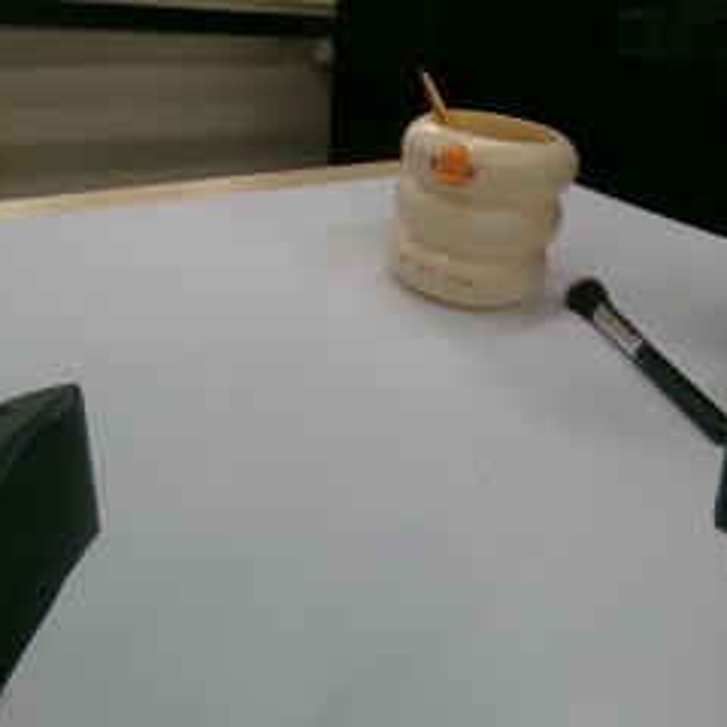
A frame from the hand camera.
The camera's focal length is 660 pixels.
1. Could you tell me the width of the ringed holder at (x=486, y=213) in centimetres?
9.8 centimetres
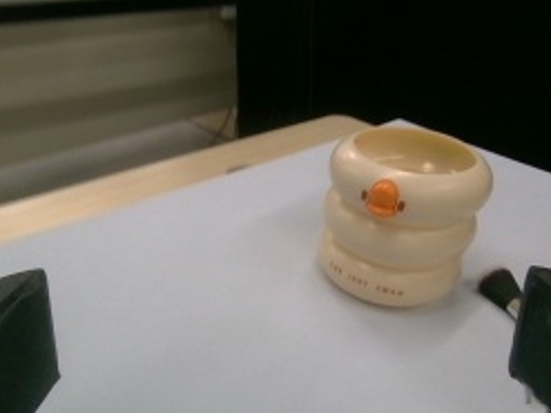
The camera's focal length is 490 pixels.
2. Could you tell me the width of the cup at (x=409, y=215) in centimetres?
9.6 centimetres
